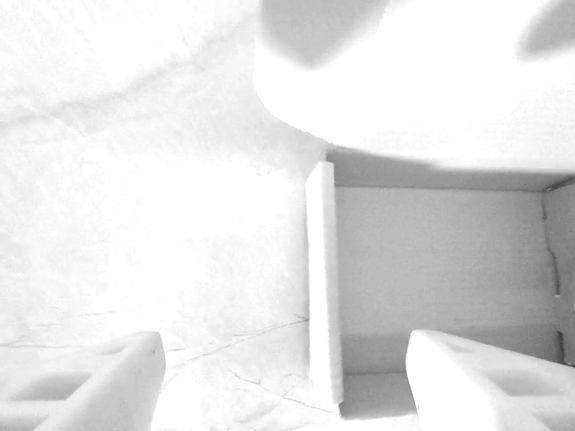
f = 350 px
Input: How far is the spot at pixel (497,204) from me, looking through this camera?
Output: The spot at pixel (497,204) appears at a camera distance of 20.7cm.
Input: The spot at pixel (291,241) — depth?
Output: The distance between the lens and the spot at pixel (291,241) is 18.8cm.
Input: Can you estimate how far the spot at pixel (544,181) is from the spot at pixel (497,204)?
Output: The direct distance between the spot at pixel (497,204) and the spot at pixel (544,181) works out to 2.6cm.
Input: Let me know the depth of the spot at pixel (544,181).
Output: Relative to the camera, the spot at pixel (544,181) sits at a depth of 18.8cm.
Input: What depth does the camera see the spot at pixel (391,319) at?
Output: In this image, the depth of the spot at pixel (391,319) is roughly 19.0cm.
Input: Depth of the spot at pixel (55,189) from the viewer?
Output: Seen from the camera, the spot at pixel (55,189) lies at a depth of 17.5cm.
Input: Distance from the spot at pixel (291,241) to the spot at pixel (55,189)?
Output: The estimated distance from the spot at pixel (291,241) to the spot at pixel (55,189) is 12.2cm.
